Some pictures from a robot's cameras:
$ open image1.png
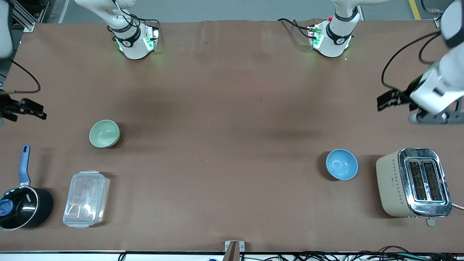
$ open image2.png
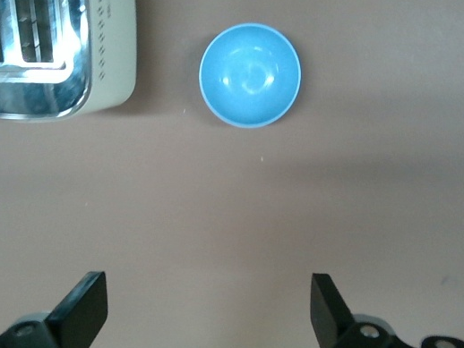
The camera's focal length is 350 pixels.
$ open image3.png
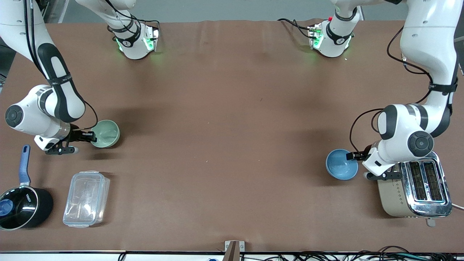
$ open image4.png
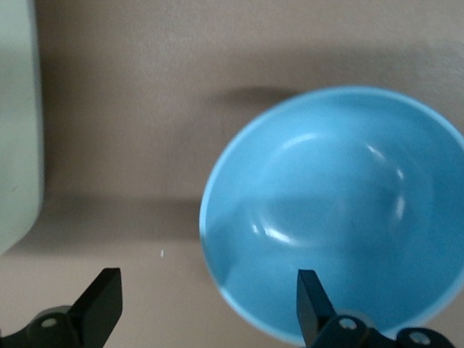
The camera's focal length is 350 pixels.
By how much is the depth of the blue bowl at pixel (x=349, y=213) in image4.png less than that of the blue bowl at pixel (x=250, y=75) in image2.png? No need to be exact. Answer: 11in.
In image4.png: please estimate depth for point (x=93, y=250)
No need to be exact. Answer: 9in.
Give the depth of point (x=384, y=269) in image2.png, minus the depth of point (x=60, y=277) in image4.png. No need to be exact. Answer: 14in.
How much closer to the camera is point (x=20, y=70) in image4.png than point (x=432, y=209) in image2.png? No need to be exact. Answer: 15in.
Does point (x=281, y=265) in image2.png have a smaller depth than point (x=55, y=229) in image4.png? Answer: No.
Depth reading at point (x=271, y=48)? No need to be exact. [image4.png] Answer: 8in.
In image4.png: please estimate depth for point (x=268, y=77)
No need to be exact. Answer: 8in.
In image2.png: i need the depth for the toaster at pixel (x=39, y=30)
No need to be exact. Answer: 15in.
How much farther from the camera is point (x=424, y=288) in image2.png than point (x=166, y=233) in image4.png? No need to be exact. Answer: 14in.
